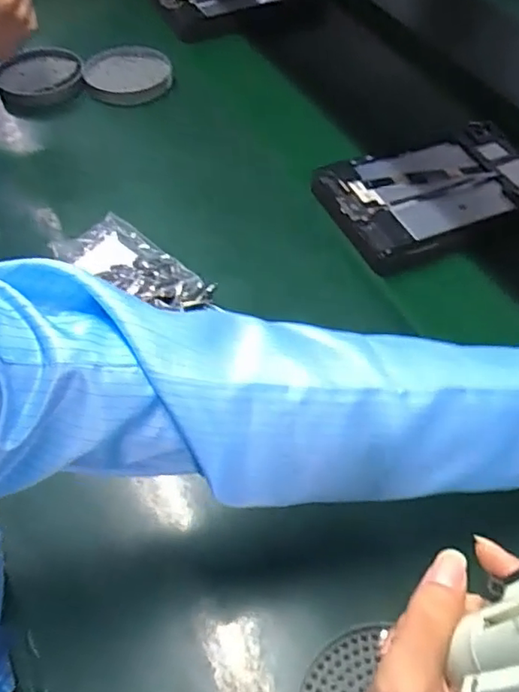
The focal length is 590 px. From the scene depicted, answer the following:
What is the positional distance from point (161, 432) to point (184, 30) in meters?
0.829

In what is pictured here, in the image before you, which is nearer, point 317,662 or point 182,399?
point 182,399

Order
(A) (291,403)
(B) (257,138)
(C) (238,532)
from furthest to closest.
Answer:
(B) (257,138), (C) (238,532), (A) (291,403)

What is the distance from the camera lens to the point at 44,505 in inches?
21.89

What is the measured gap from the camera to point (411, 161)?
2.217ft

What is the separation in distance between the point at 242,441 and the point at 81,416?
7.5 cm

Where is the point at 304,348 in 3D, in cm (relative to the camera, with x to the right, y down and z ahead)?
(2.4, 0.1, 31.4)

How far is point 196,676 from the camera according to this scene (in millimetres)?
386

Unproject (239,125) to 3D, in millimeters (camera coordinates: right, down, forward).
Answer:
(-26, -295, 798)

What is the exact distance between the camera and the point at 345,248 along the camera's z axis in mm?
615

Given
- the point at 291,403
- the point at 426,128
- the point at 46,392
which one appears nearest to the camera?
the point at 46,392

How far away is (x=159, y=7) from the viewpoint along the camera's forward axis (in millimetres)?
949

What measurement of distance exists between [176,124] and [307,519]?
561 mm

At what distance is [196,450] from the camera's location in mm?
283

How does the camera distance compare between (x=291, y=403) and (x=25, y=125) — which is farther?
(x=25, y=125)

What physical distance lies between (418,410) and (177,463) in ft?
0.411

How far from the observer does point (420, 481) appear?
32.9 cm

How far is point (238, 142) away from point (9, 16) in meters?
0.291

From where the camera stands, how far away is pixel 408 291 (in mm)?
595

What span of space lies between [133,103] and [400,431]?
0.665 meters

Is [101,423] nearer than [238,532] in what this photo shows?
Yes

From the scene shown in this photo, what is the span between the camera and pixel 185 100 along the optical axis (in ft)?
2.717

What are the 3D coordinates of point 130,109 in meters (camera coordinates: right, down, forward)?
(-0.172, -0.315, 0.795)
